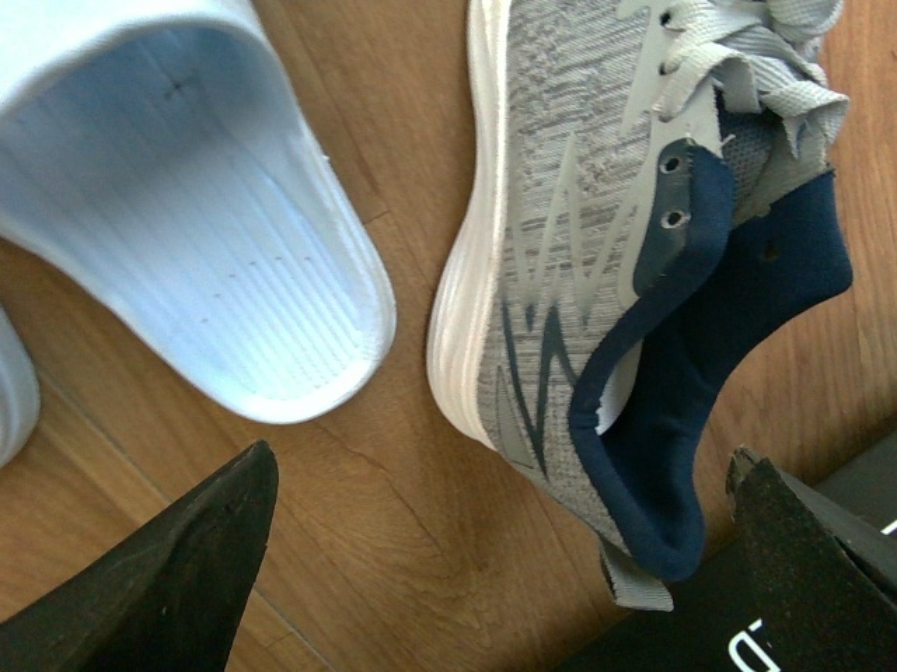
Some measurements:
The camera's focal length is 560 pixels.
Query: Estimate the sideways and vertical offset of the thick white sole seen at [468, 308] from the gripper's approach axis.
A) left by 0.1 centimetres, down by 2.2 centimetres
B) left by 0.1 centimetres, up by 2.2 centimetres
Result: A
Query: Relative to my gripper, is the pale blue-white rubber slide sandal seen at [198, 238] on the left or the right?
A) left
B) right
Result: A
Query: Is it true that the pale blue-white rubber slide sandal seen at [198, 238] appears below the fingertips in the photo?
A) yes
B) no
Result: B
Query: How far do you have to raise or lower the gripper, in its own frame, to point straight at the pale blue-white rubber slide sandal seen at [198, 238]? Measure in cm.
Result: up by 0.8 centimetres
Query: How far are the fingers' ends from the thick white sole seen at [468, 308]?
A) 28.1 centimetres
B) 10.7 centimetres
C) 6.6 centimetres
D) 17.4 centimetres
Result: B
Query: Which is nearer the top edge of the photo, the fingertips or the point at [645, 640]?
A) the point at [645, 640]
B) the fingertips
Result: B
